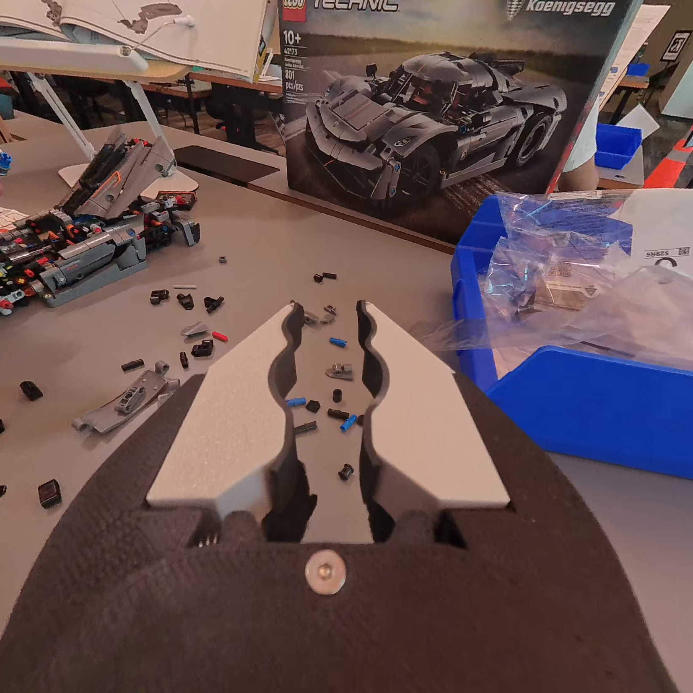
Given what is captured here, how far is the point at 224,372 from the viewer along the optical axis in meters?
0.09

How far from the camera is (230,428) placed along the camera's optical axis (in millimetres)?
76

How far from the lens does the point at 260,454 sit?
0.232ft

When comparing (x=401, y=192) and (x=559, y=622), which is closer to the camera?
(x=559, y=622)

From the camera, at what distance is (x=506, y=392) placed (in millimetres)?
201

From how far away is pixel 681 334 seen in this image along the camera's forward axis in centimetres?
20.6

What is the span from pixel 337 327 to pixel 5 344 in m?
0.29

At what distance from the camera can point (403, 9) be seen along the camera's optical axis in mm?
348

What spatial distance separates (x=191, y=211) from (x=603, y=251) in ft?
1.64

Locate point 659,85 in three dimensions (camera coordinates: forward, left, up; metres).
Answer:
(5.124, -4.580, 3.862)

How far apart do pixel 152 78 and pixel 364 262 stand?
36.8 centimetres

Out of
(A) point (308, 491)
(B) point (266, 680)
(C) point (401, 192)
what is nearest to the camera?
(B) point (266, 680)

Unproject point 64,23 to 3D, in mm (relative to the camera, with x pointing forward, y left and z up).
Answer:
(377, 338, 387)

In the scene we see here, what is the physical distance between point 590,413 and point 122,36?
0.62m

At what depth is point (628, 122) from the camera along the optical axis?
2.67 meters

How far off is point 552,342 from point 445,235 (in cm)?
32.4

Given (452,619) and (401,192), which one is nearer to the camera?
(452,619)

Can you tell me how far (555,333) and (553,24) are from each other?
309 mm

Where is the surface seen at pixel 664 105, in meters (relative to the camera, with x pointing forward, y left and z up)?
(5.162, -4.683, 3.584)

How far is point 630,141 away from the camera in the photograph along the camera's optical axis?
1.48m

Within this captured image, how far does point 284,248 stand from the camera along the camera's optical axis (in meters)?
0.43

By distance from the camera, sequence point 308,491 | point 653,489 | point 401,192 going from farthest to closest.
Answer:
point 401,192, point 653,489, point 308,491
